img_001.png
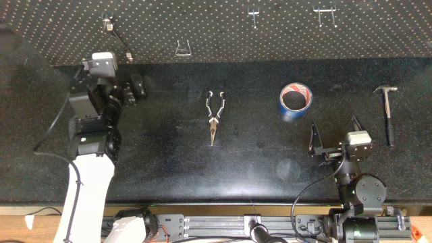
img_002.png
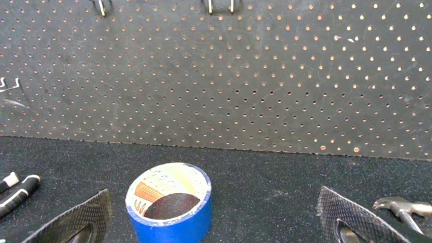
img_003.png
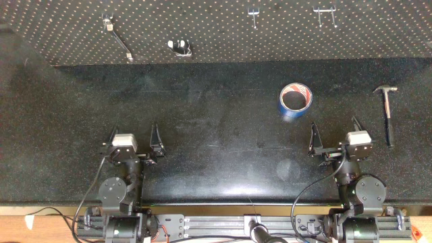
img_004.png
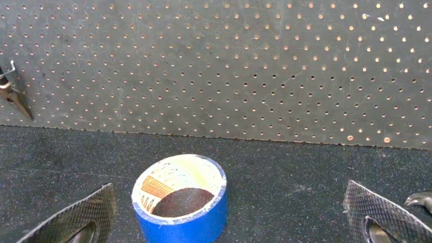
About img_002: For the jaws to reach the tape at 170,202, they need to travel 6 cm left, 15 cm down and 13 cm forward.
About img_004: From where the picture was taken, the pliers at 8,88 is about 37 cm away.
